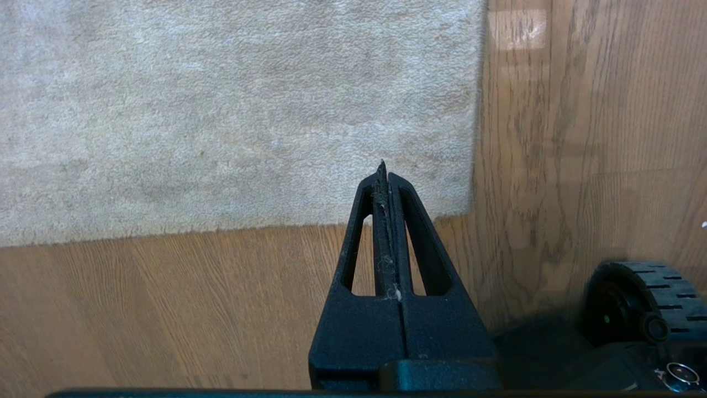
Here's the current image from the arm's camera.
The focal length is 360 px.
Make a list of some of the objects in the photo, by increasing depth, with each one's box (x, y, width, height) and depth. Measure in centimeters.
black rubber wheel: [582, 263, 125, 82], 43.8 cm
beige rug: [0, 0, 486, 246], 44.0 cm

